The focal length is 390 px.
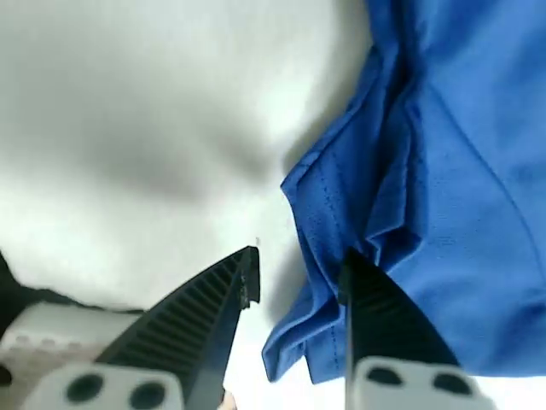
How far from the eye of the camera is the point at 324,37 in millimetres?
120

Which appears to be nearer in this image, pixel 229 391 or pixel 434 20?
pixel 434 20

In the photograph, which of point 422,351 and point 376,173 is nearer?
point 422,351

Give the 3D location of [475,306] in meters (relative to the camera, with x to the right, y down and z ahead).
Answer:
(0.084, 0.043, 0.157)

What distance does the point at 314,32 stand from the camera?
4.70 inches

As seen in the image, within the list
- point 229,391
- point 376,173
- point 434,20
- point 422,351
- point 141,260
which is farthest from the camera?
point 229,391

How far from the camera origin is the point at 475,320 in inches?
6.34

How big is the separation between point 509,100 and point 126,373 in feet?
0.433

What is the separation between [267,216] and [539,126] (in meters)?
0.097

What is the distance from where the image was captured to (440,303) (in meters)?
0.156

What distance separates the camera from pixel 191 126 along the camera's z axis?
0.134 metres

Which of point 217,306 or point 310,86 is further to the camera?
point 310,86

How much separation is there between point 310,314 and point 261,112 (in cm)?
7.6

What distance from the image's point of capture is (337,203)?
13.3 centimetres

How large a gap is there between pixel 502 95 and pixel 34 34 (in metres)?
0.149

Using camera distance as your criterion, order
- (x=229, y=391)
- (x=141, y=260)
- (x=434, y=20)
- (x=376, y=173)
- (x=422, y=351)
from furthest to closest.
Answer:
(x=229, y=391)
(x=141, y=260)
(x=376, y=173)
(x=434, y=20)
(x=422, y=351)

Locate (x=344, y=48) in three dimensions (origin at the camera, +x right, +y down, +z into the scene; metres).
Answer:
(0.024, -0.047, 0.121)

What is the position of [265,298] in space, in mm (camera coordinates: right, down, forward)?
(-1, 43, 169)

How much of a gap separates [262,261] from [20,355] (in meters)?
0.110

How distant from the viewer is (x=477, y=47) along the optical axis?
4.45 inches

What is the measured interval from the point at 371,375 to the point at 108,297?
0.132 meters

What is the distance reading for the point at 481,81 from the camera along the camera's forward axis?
0.394 feet

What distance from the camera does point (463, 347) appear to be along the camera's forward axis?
16.4 centimetres
